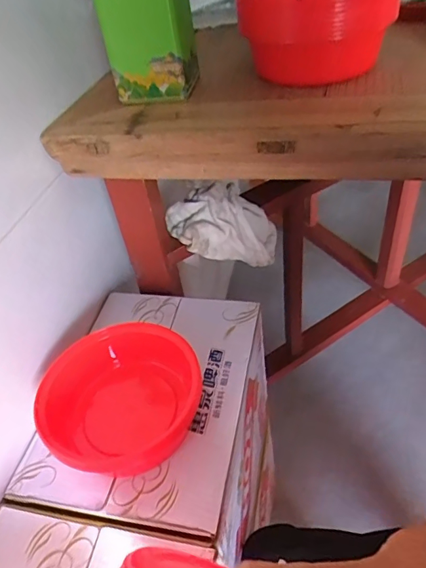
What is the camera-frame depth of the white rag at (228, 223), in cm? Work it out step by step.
Edge pixels: (166, 226), (275, 226)
Physical span across the line of sight ≈ 16.1 cm
Span in the image = 275 - 166 = 109 px
Focal length ≈ 450 px
Distance from the camera = focal length * physical span / span in the image = 450 * 16.1 / 109 = 66.5 cm
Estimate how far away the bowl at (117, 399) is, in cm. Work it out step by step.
Edge pixels: (34, 399), (200, 399)
Physical span across the line of sight ≈ 17.8 cm
Span in the image = 200 - 34 = 166 px
Distance from the camera = focal length * physical span / span in the image = 450 * 17.8 / 166 = 48.3 cm
